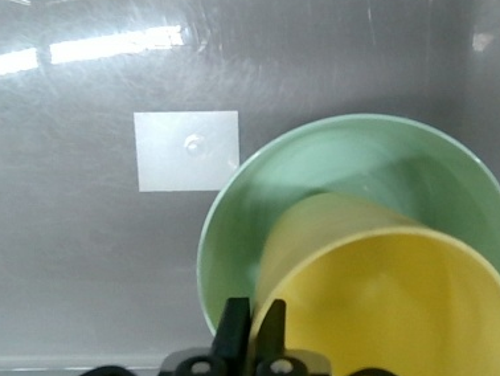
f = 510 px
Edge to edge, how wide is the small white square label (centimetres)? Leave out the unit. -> 4.4
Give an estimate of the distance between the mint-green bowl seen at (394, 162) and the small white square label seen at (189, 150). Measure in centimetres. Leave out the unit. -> 8.8
